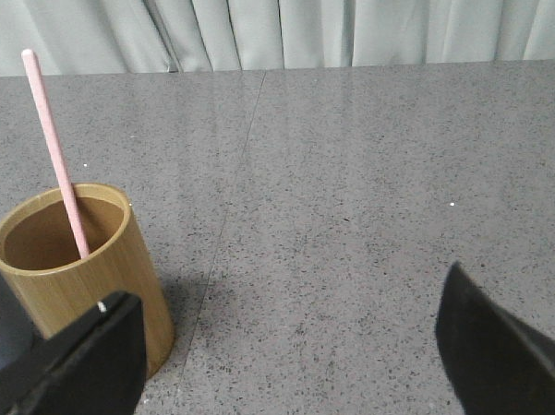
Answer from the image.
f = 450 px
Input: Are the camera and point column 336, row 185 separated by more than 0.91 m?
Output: no
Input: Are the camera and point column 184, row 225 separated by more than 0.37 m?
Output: yes
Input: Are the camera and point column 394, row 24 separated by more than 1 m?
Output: no
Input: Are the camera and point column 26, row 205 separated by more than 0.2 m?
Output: yes
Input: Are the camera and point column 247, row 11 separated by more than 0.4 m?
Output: yes
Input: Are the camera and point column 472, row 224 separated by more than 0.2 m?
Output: yes
